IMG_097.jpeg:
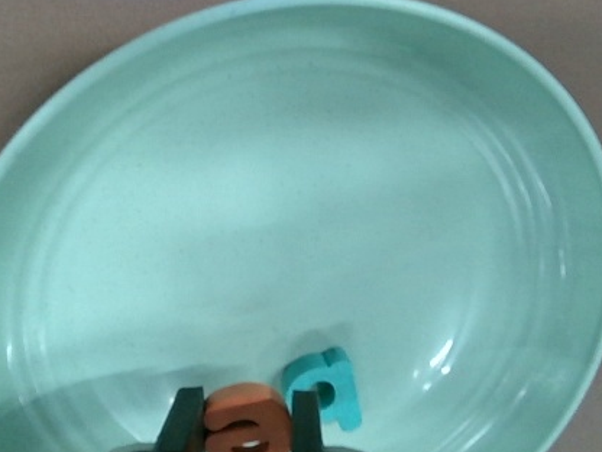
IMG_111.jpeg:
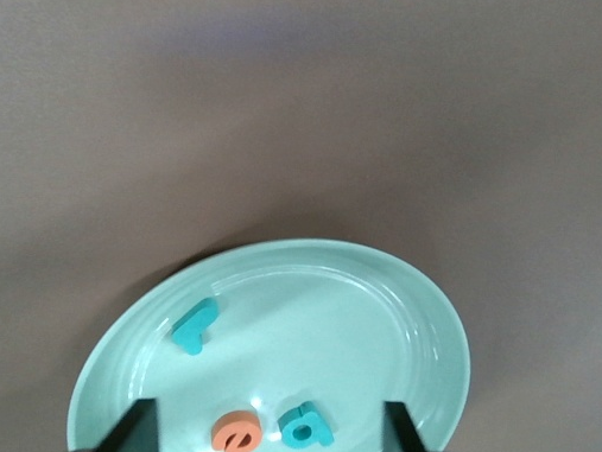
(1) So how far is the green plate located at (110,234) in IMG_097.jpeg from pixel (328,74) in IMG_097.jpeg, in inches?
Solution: approximately 2.9 inches
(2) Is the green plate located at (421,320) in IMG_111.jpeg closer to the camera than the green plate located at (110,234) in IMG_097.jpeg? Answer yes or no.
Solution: no
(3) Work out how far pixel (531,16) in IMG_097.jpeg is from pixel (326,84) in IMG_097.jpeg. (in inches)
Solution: approximately 2.7 inches
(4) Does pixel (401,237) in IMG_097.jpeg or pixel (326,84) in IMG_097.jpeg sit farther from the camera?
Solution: pixel (401,237) in IMG_097.jpeg
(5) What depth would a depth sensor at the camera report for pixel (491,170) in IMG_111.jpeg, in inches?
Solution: approximately 9.1 inches
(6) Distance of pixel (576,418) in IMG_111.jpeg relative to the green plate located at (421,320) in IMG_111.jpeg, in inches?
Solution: approximately 7.3 inches
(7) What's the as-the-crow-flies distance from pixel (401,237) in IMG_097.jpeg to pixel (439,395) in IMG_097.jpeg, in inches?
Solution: approximately 2.6 inches
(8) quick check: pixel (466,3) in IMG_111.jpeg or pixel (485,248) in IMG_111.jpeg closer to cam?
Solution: pixel (466,3) in IMG_111.jpeg
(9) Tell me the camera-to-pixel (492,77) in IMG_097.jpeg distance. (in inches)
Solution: approximately 6.0 inches
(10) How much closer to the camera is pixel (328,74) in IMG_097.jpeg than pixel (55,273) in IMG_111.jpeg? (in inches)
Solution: 1.7 inches
